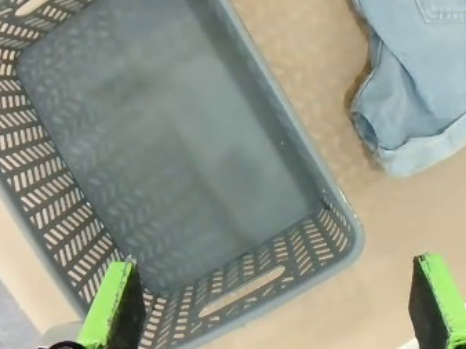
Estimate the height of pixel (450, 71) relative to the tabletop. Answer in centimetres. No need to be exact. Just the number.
2
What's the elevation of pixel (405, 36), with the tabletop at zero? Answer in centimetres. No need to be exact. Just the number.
3
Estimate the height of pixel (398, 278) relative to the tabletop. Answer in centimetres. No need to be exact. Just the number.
0
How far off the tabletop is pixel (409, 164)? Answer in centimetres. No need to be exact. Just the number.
5
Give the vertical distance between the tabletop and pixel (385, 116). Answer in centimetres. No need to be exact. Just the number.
5
